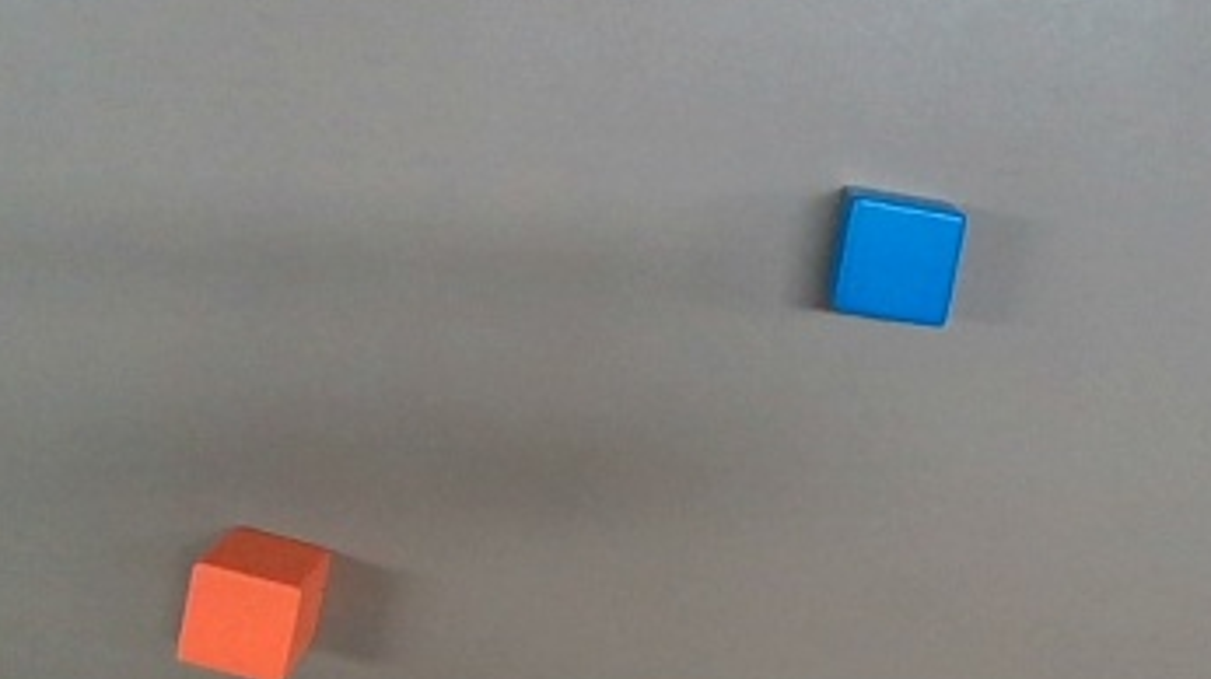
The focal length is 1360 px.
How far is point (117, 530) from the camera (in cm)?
65.1
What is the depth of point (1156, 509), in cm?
64.9
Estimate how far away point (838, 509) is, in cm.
64.9
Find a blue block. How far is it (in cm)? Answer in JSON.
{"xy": [897, 260], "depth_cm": 57.8}
